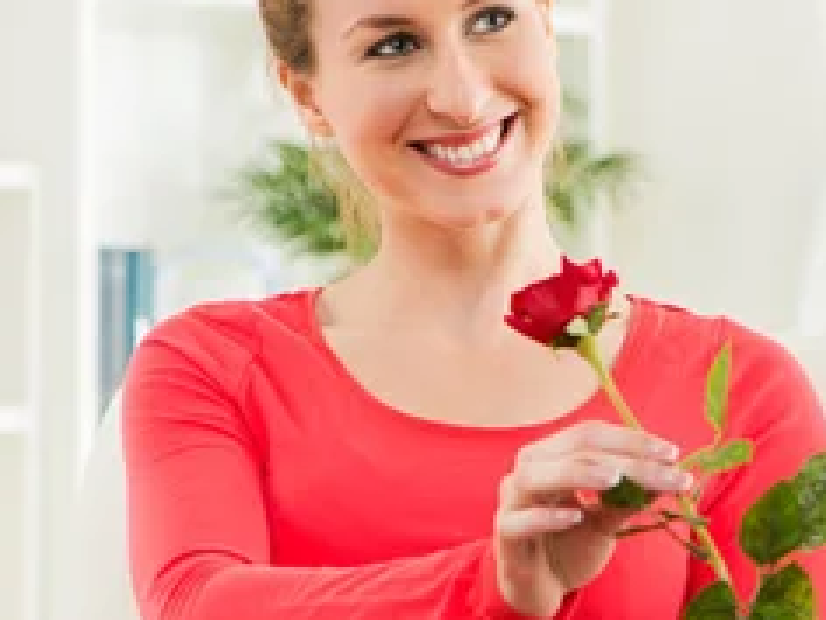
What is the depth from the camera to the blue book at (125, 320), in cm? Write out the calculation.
Edges: (104, 247), (101, 413)
Real span across the view: about 22.2 cm
Apparent span = sqrt((104 - 101)^2 + (413 - 247)^2) = 166 px
Focal length: about 3360 px
Depth = focal length * real span / apparent span = 3360 * 22.2 / 166 = 449.3 cm
